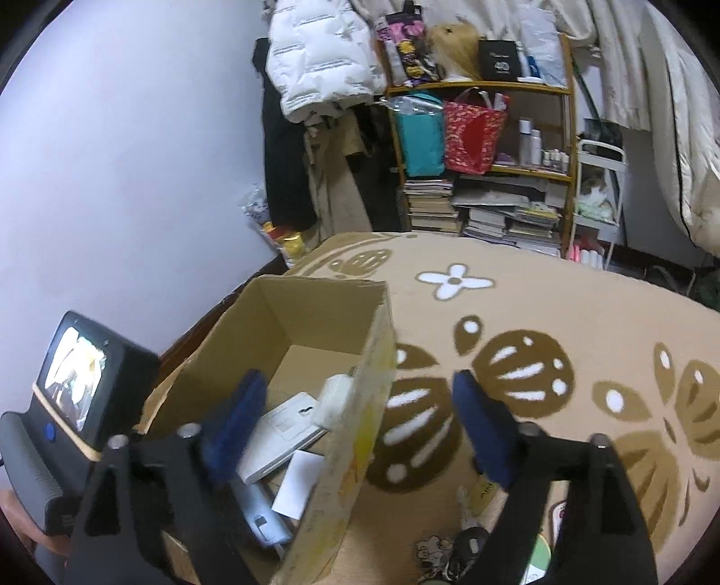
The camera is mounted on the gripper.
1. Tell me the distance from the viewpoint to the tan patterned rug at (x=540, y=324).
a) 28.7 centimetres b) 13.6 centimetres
a) 28.7 centimetres
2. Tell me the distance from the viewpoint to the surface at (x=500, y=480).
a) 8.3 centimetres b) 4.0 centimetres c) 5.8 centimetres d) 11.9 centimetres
c) 5.8 centimetres
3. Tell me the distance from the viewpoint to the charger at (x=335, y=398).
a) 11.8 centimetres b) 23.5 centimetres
b) 23.5 centimetres
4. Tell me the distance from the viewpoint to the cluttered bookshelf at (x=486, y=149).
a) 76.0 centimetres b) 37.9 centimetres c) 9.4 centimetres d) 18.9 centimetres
a) 76.0 centimetres
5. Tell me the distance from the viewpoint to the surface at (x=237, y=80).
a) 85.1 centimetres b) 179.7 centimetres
a) 85.1 centimetres
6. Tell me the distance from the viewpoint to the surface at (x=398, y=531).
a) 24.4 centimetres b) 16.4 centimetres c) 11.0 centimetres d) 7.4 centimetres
b) 16.4 centimetres
